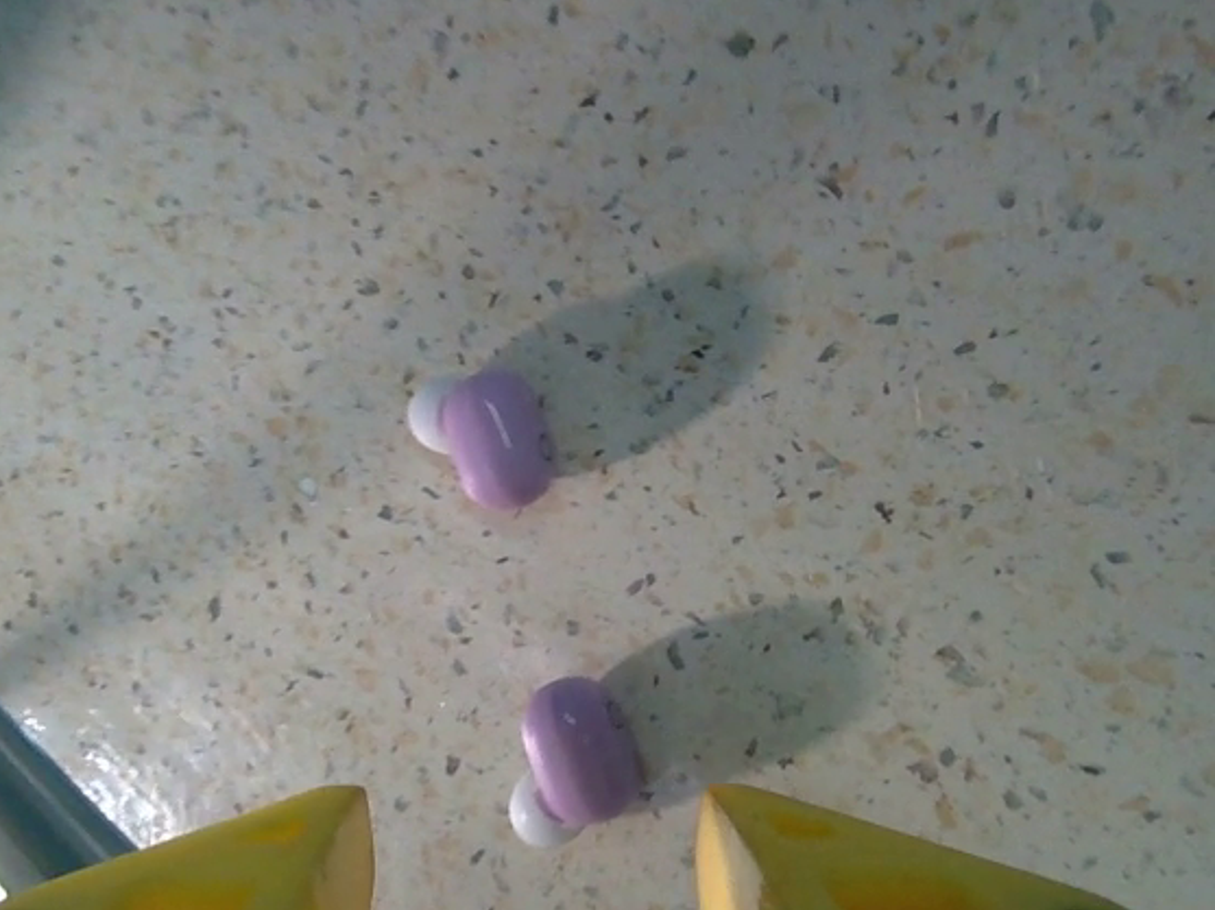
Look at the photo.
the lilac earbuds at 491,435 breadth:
1.6 cm
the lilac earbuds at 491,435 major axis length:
2.4 cm
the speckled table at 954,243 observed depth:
10.6 cm
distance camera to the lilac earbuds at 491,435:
12.6 cm
